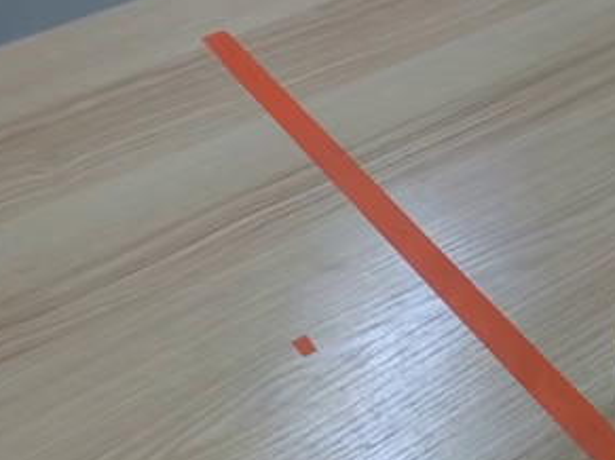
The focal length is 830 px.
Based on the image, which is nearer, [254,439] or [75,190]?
[254,439]

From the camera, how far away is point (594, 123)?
513 mm

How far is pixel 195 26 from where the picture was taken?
1.829ft

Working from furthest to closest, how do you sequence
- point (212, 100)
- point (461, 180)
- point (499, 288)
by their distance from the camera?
point (212, 100)
point (461, 180)
point (499, 288)

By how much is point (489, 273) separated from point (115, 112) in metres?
0.236

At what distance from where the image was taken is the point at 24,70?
517 millimetres

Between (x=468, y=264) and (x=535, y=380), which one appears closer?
(x=535, y=380)

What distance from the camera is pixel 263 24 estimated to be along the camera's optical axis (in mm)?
561

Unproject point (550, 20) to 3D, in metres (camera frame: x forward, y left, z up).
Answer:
(0.582, -0.162, 0.141)

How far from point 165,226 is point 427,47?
0.224 meters

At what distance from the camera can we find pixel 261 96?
51.3 centimetres

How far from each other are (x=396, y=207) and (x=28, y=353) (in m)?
0.207

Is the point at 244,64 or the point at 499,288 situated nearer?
the point at 499,288

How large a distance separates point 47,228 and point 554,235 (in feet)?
0.880

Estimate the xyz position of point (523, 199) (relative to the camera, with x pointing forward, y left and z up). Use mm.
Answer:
(468, -117, 16)

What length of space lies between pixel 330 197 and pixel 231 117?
0.085 m

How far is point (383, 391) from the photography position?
0.381 metres

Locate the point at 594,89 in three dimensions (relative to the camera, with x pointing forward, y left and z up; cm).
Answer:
(53.5, -17.6, 8.6)

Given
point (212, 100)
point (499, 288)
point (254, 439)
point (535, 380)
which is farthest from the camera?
point (212, 100)

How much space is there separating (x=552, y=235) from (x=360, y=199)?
0.337 ft

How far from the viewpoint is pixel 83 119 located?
0.490 meters

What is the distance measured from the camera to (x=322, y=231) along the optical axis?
44.3cm

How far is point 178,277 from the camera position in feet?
1.366
